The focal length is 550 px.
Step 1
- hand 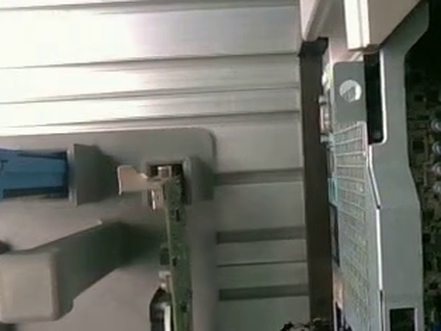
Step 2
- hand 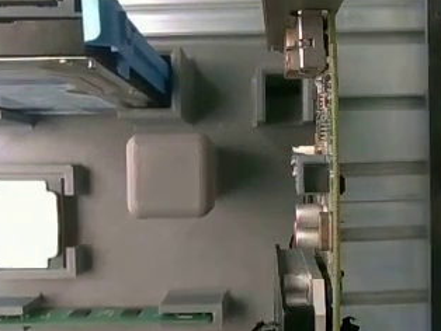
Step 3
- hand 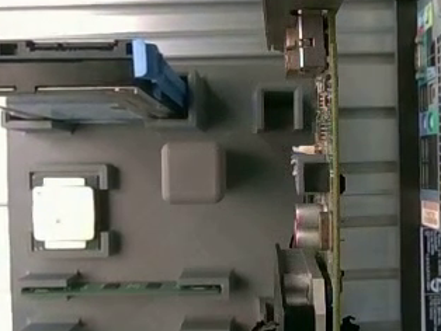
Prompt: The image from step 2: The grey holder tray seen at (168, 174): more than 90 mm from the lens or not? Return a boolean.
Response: True

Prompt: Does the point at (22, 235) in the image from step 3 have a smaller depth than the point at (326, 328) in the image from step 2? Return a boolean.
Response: False

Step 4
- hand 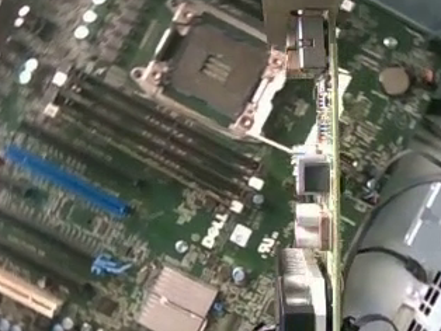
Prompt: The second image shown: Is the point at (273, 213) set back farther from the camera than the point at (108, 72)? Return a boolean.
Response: True

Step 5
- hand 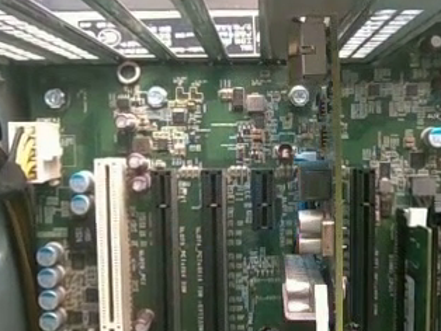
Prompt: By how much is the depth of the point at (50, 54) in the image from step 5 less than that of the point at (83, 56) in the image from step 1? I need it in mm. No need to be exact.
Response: 177 mm

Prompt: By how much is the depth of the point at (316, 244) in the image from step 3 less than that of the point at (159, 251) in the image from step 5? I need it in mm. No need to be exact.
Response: 75 mm

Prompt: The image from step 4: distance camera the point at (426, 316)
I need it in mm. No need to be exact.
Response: About 357 mm

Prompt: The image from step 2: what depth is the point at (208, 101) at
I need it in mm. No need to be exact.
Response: About 332 mm

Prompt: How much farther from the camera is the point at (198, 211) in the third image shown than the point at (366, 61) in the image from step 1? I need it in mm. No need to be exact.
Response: 180 mm

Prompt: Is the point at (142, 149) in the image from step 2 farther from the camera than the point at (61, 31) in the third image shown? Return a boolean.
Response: False

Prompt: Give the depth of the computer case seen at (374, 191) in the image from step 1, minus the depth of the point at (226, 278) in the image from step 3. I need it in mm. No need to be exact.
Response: -165 mm

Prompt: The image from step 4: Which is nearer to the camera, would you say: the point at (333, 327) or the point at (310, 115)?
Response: The point at (333, 327)

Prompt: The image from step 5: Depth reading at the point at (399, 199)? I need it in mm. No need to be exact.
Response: About 224 mm

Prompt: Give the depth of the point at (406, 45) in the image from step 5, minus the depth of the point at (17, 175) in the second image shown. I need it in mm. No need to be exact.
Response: -107 mm

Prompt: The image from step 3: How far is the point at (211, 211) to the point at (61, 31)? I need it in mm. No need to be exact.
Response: About 170 mm

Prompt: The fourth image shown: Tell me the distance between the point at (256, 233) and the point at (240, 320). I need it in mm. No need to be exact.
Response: About 62 mm

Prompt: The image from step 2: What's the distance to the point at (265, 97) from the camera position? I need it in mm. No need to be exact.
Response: About 311 mm

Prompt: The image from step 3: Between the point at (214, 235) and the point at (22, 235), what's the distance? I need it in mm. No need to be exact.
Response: About 136 mm

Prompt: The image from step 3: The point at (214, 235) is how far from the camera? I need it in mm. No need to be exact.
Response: About 401 mm

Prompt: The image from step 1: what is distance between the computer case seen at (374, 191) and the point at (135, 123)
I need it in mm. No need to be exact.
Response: About 212 mm

